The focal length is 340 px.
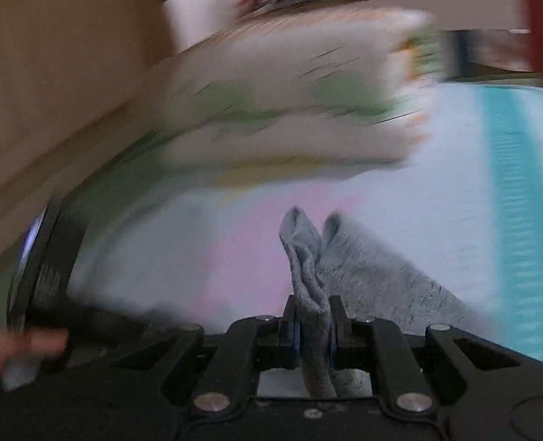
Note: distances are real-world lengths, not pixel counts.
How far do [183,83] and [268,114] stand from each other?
19.2 cm

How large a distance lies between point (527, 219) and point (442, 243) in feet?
0.431

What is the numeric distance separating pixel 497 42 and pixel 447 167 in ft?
2.074

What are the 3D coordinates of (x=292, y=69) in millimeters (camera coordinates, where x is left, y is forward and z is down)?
(-30, 545, -256)

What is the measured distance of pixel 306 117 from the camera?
0.597 meters

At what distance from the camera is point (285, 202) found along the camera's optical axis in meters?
0.563

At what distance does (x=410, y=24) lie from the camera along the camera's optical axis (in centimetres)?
60.9

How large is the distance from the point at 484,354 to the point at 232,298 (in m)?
0.372

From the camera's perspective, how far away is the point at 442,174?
0.503 meters

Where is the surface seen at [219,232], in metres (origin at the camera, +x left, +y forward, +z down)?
(0.083, 0.548, 0.019)

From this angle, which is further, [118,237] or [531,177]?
[118,237]

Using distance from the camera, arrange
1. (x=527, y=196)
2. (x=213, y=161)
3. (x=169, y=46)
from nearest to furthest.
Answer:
(x=527, y=196), (x=213, y=161), (x=169, y=46)

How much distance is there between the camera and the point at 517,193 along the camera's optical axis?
40.9 cm

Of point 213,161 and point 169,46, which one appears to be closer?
point 213,161

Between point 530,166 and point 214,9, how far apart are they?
1.689 m

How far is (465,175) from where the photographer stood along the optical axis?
1.583ft

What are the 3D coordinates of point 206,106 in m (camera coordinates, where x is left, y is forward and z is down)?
(0.136, 0.672, -0.232)

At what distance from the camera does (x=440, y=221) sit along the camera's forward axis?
1.378 ft

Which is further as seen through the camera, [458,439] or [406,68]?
[406,68]

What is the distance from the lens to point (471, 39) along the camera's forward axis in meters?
0.800

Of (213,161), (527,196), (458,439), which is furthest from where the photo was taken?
(213,161)

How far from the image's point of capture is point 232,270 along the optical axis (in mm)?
467

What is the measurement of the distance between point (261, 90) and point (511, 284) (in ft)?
1.666
